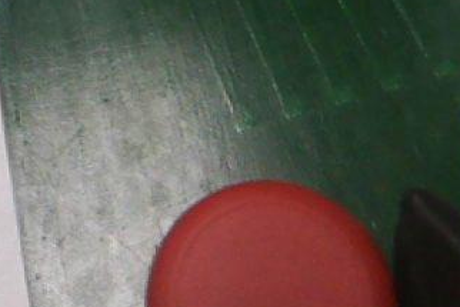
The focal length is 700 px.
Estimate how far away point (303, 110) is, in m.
0.199
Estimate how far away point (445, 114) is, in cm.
19.6
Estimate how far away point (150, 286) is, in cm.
11.4
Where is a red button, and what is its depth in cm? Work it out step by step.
Location: (273, 299)
Endpoints: (146, 299), (395, 299)
Span in the image = 395 − 146 = 249 px
Actual span ≈ 3.9 cm
Depth = focal length × actual span / span in the image = 700 × 3.9 / 249 = 11.0 cm
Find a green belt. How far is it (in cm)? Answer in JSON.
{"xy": [190, 20], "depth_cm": 21.4}
